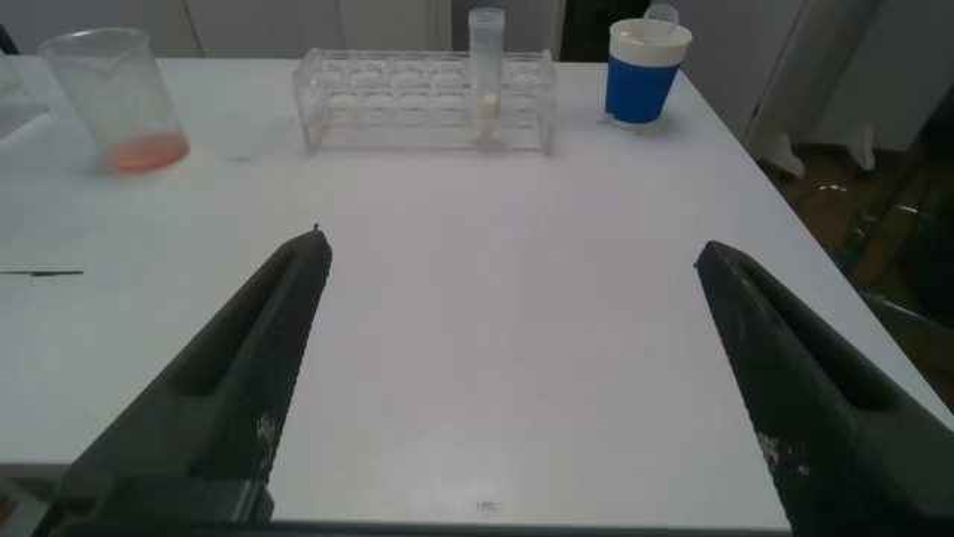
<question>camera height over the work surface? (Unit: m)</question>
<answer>It's 0.245 m up.</answer>
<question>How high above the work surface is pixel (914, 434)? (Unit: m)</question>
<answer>Its height is 0.181 m.</answer>
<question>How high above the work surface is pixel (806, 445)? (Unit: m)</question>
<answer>Its height is 0.170 m.</answer>
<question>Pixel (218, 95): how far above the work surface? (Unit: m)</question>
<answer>Its height is 0.000 m.</answer>
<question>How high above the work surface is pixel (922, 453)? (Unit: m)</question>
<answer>Its height is 0.182 m.</answer>
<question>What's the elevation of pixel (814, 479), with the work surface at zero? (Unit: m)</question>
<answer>It's 0.169 m up.</answer>
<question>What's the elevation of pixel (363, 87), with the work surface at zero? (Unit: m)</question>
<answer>It's 0.055 m up.</answer>
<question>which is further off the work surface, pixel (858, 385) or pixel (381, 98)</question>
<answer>Pixel (858, 385) is higher.</answer>
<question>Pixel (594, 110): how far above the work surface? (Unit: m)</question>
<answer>Its height is 0.000 m.</answer>
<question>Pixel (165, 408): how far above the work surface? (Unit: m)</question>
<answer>It's 0.180 m up.</answer>
